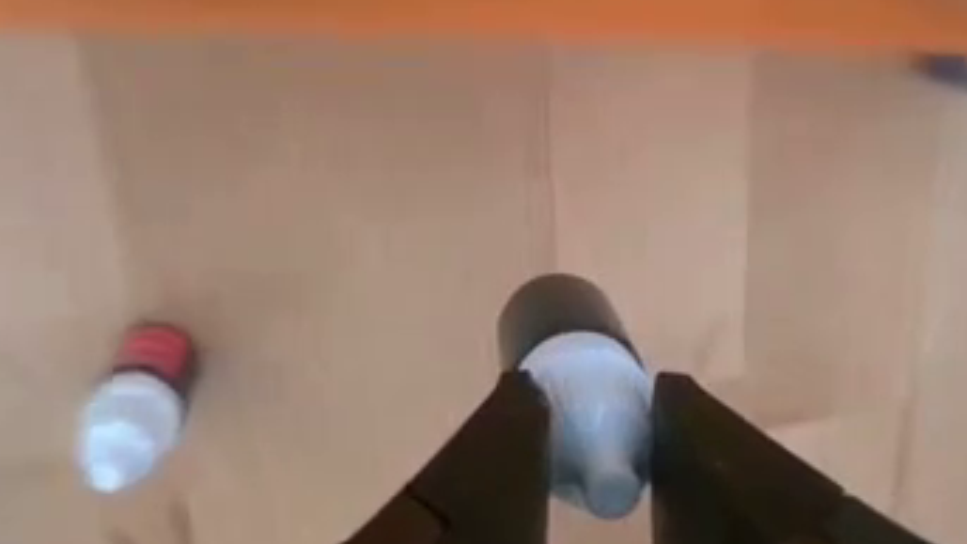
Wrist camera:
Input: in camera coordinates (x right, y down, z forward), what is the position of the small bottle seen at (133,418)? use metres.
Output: -0.073, 0.025, 0.173
